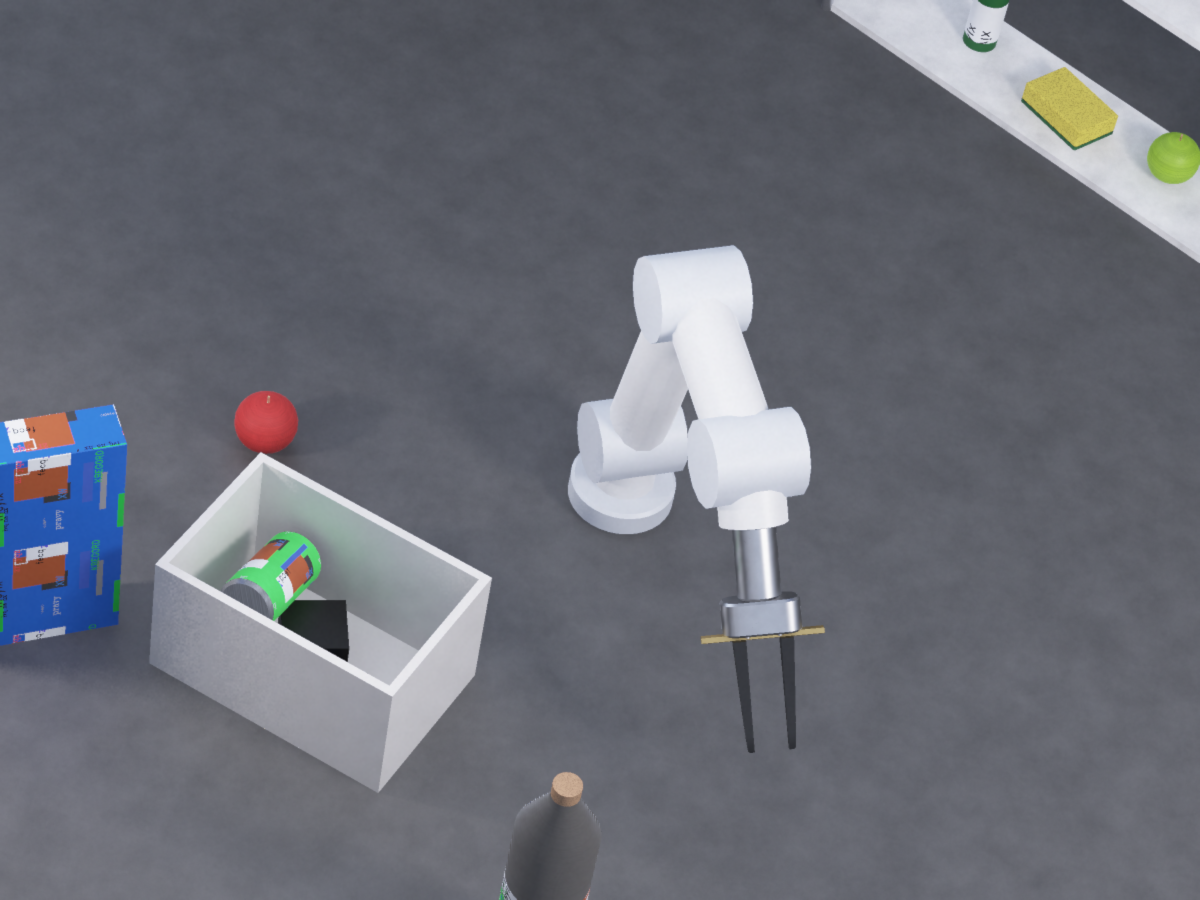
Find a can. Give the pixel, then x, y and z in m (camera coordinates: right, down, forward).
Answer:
(275,574), at (-0.352, 0.135, 3.699)

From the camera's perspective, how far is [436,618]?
12.330 ft

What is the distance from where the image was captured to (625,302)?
4.229 metres

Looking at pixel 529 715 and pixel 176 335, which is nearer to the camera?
pixel 529 715

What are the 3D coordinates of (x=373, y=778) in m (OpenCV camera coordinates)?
(-0.244, 0.353, 3.665)

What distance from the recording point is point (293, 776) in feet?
12.063

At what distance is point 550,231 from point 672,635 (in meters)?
0.655

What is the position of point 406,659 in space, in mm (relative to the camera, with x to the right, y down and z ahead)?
(-216, 234, 3801)

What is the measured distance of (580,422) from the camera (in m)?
3.947

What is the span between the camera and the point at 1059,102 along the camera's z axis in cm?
452.6

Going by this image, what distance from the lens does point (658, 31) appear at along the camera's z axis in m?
4.582

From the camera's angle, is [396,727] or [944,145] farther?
[944,145]

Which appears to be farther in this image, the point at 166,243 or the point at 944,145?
the point at 944,145

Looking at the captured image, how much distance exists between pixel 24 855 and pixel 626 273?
1.145m

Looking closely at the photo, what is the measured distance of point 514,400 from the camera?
4.092 meters

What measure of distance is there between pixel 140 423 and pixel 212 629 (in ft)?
1.388

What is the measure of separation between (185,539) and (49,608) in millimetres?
186

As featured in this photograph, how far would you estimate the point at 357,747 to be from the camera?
11.955 ft
